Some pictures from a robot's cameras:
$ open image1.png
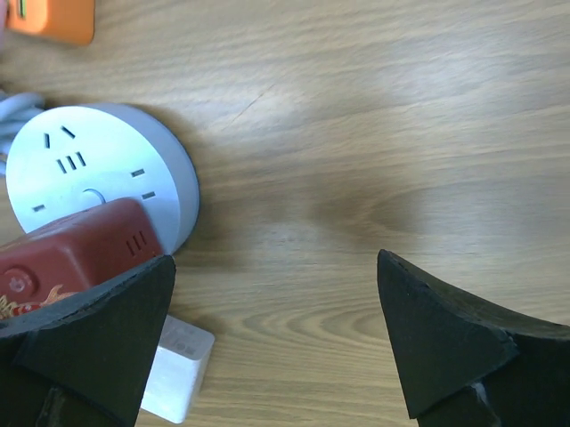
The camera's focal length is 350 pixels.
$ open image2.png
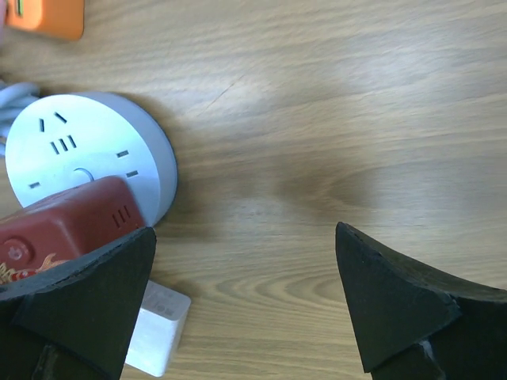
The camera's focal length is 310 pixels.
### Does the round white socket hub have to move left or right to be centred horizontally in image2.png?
right

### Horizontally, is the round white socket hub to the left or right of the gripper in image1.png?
left

